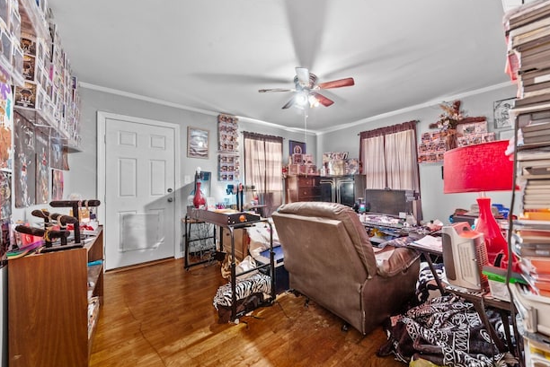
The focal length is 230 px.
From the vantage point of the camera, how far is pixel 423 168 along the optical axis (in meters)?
3.81

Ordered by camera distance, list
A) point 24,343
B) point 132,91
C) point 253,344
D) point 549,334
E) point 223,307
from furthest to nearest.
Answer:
point 132,91 > point 223,307 > point 253,344 > point 24,343 > point 549,334

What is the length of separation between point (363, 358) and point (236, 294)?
106cm

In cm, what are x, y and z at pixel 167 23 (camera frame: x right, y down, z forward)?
(-88, -132, 190)

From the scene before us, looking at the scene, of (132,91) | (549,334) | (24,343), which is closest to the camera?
(549,334)

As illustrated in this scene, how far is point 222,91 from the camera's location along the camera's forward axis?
10.4ft

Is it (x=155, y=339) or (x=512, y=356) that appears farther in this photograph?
(x=155, y=339)

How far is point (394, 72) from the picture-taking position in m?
2.70

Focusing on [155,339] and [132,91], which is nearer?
[155,339]

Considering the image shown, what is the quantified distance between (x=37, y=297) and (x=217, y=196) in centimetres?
290

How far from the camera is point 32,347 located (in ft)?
3.94

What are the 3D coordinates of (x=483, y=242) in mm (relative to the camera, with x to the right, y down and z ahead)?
(956, 272, 1016)

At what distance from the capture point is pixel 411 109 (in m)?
3.95

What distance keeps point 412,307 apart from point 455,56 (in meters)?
2.56

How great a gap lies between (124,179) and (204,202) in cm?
125

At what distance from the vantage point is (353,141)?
4.91m

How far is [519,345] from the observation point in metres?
0.82

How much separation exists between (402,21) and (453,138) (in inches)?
94.1

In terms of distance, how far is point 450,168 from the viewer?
1.18 m

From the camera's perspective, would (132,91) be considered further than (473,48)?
Yes

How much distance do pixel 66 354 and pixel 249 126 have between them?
3974mm

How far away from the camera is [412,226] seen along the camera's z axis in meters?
2.81

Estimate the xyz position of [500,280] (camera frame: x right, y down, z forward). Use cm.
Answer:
(71, 30, 69)
